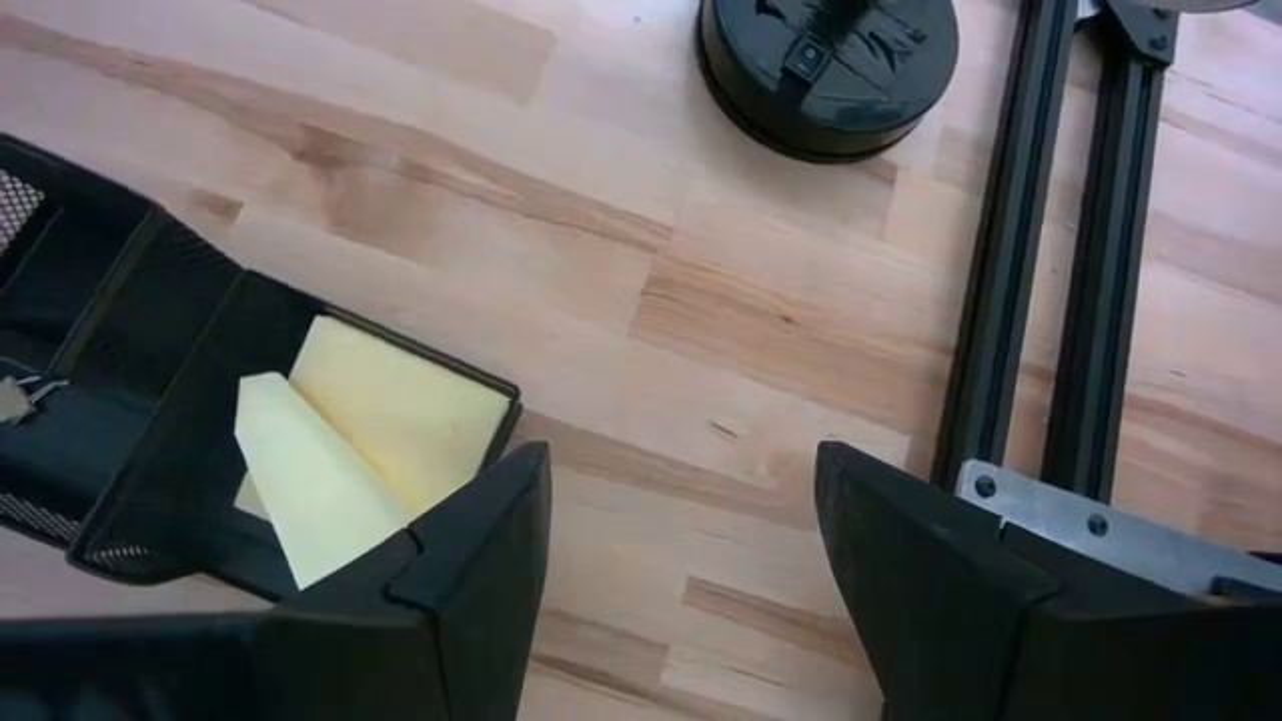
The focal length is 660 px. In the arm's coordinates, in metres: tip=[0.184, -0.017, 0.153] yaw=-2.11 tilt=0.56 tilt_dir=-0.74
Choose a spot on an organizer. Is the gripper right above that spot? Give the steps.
Organizer: pixel (141, 319)
Going straight down, the gripper lands at: (611, 475)
Error right in the picture ≈ -0.140 m
Error up in the picture ≈ 0.041 m
Picture right, in the arm's axes = (cos(yaw), sin(yaw)) = (cos(-2.11), sin(-2.11)) = (-0.513, -0.858)
Picture up, in the arm's axes = (-sin(yaw), cos(yaw)) = (0.858, -0.513)
Move = error right * picture right + error up * picture up = -0.140 * (-0.513, -0.858) + 0.041 * (0.858, -0.513) = (0.107, 0.099) m
Target = tip + move = (0.184, -0.017) + (0.107, 0.099) = (0.291, 0.082) m
Length of the move = sqrt(0.107^2 + 0.099^2) = 0.146 m
Lined up (within 0.02 m)? 0.146 >= 0.02, so no
